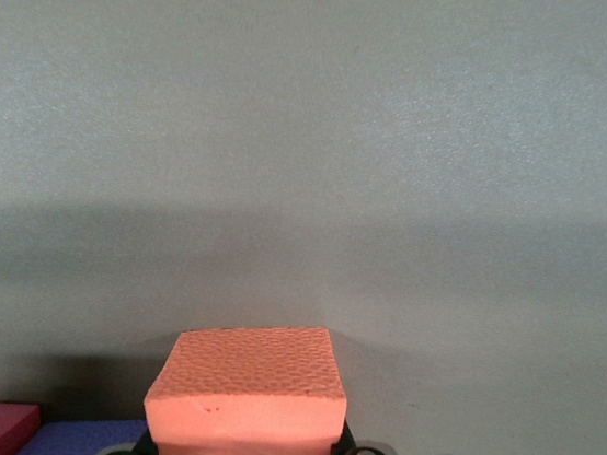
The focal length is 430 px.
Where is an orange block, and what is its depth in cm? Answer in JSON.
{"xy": [247, 401], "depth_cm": 12.2}
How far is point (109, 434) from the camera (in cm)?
17.5
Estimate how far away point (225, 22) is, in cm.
15.5
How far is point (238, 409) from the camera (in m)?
0.12
